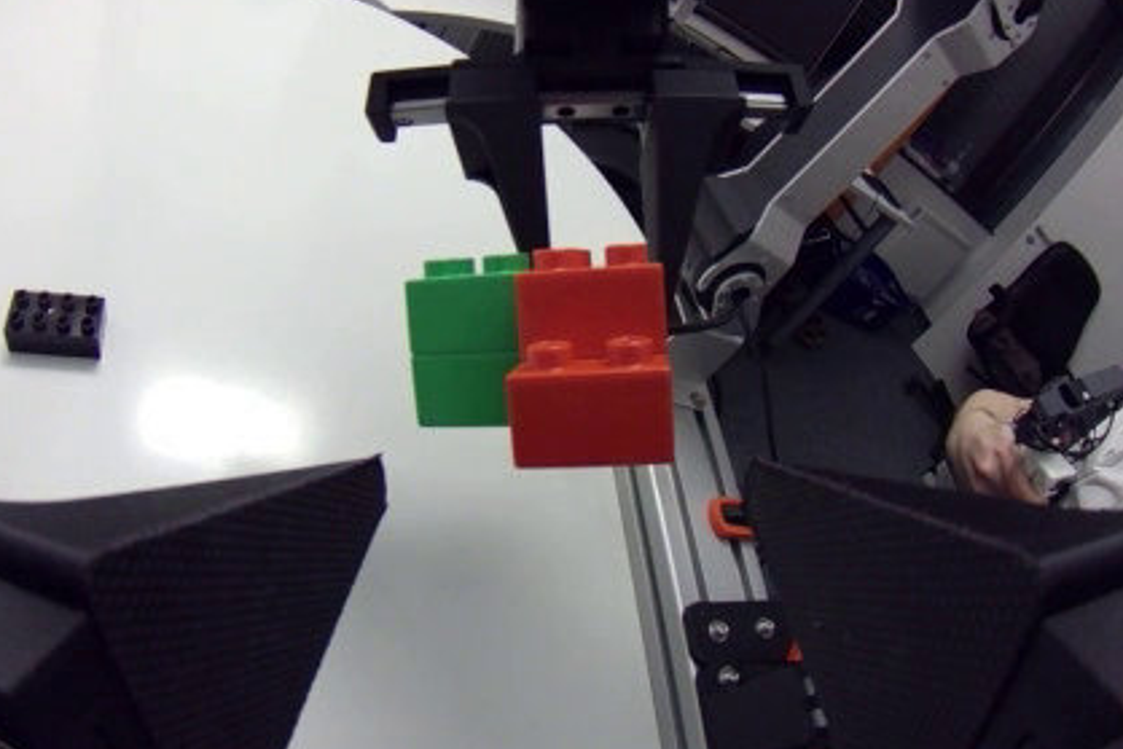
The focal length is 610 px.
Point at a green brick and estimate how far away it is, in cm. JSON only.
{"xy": [460, 377], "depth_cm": 15.0}
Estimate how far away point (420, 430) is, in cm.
36.5
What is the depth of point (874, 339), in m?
2.728
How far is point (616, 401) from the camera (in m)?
0.113
